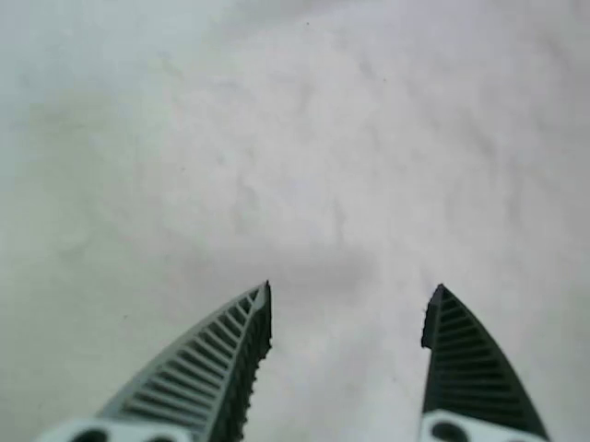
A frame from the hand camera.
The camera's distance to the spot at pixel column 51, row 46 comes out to 17.1 cm.
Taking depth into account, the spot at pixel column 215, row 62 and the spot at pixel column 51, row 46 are 7.1 cm apart.
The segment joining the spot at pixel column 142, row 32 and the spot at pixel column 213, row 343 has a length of 13.0 cm.
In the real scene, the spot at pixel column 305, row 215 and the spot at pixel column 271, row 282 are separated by 2.8 cm, point to point.
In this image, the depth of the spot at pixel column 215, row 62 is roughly 16.0 cm.
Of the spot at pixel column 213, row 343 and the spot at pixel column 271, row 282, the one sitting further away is the spot at pixel column 271, row 282.
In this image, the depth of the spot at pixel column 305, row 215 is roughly 15.3 cm.
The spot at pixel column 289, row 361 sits 15.2 cm from the camera.
